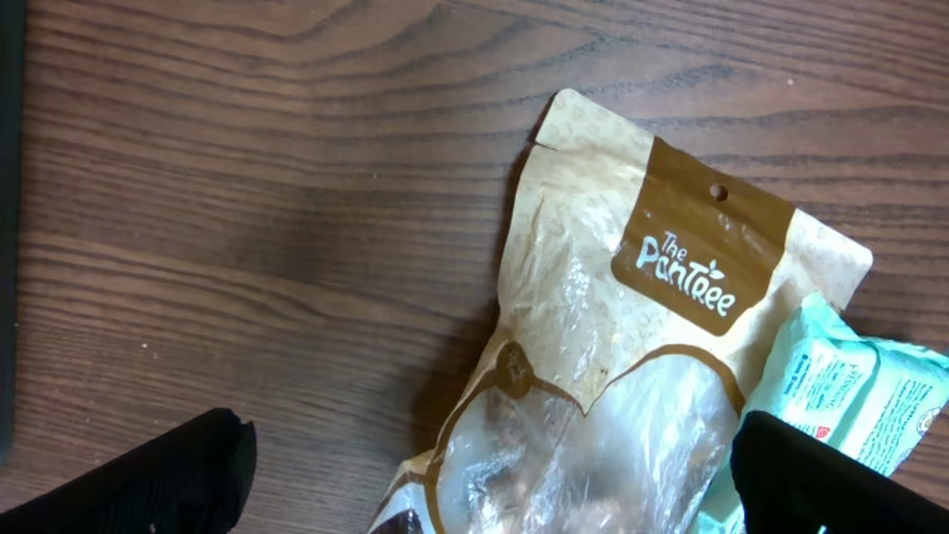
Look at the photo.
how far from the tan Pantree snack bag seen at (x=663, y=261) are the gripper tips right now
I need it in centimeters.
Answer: 11.8cm
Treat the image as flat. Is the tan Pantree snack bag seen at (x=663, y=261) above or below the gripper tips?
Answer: above
